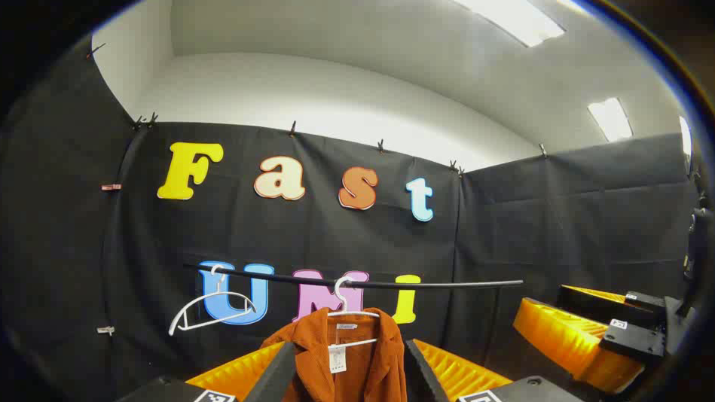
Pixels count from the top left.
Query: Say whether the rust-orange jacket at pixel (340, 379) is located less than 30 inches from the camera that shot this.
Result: Yes.
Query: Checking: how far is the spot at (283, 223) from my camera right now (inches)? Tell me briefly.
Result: Around 40.3 inches.
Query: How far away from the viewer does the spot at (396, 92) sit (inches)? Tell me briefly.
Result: Around 76.3 inches.
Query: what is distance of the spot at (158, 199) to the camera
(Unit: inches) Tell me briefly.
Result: Roughly 33.4 inches.
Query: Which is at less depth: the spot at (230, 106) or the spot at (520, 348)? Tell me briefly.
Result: the spot at (520, 348)
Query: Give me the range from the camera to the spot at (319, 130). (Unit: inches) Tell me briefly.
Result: 50.8 inches or so.
